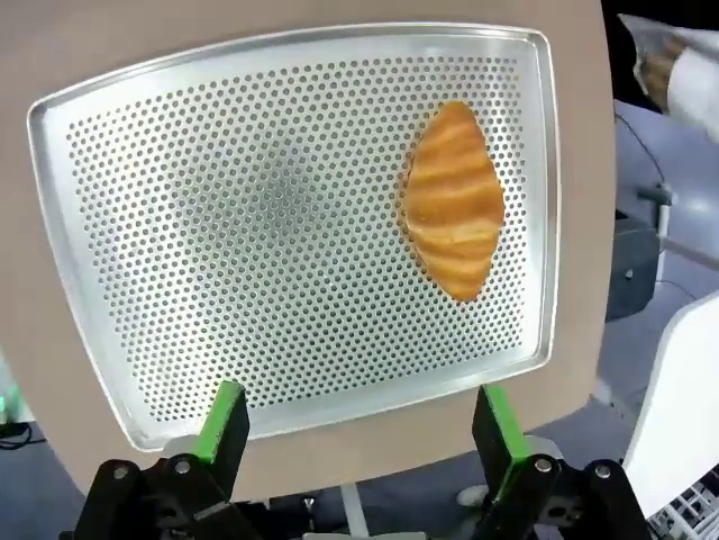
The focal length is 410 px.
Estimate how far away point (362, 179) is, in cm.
28.8
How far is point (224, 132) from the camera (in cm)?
25.8
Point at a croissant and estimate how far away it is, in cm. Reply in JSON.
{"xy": [453, 200], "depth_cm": 26.0}
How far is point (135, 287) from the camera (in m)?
0.28
